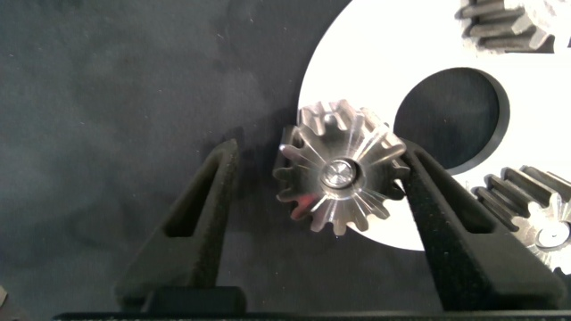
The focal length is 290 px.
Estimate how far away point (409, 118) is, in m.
0.133
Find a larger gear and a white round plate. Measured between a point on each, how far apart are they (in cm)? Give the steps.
Larger gear: pixel (337, 174), depth ≈ 10.6 cm
White round plate: pixel (357, 53), depth ≈ 12.2 cm
Difference across the image ≈ 5.1 cm
Depth difference = 12.2 − 10.6 = 1.6 cm
Distance = √(difference across the image² + depth difference²) = √(5.1² + 1.6²) = 5.3 cm
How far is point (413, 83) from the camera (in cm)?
12.6
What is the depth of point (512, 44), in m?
0.099
